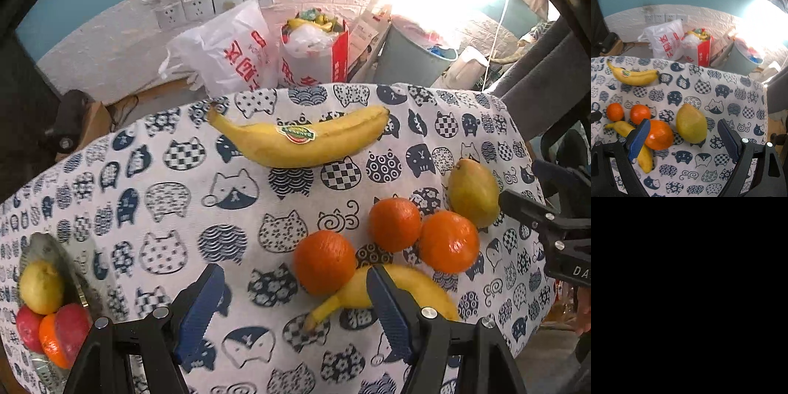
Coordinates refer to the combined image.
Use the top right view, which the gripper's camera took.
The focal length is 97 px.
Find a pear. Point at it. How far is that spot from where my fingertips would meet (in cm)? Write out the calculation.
Where the fingertips would meet: pixel (684, 121), depth: about 12.9 cm
Pear: pixel (691, 123), depth: about 16.6 cm
Forward = object depth - fingertip depth = 16.6 - 12.9 = 3.7 cm
Right of the fingertips: about 1.2 cm
Down from the fingertips: about 1.5 cm
Total distance = sqrt(forward^2 + right^2 + down^2) = sqrt(3.7^2 + 1.2^2 + 1.5^2) = 4.2 cm
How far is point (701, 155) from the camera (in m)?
0.188
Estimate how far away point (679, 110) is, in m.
0.185
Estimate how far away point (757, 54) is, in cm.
41.9
